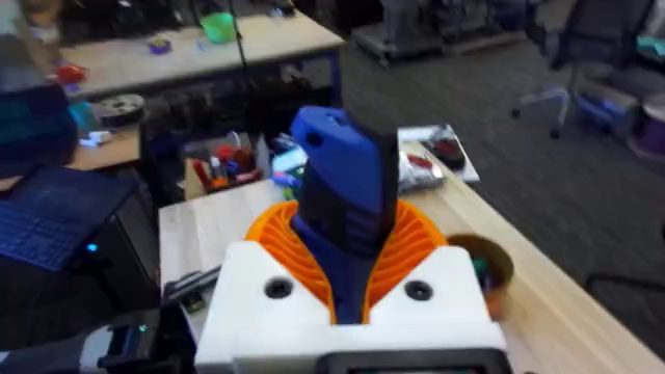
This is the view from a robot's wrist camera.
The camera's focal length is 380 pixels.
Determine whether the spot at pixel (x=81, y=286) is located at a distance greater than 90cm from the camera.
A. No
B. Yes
B. Yes

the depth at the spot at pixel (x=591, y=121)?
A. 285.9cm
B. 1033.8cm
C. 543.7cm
A. 285.9cm

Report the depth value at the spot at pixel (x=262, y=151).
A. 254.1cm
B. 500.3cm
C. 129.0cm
C. 129.0cm

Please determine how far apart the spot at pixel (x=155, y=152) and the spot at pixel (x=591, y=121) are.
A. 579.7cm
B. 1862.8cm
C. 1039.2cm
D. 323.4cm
D. 323.4cm

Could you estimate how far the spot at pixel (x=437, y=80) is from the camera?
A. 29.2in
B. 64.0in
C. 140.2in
C. 140.2in

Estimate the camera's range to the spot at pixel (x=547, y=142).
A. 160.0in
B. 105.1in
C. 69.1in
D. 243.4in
B. 105.1in

